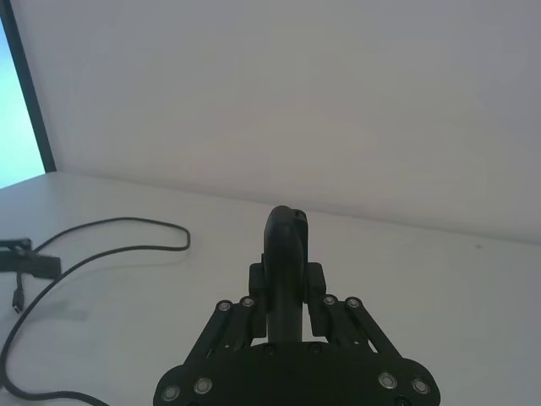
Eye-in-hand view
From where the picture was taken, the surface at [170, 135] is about 24 inches away.
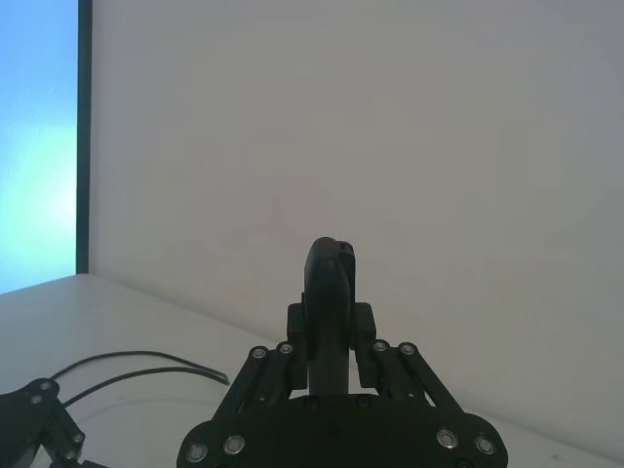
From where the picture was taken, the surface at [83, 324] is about 23 inches away.
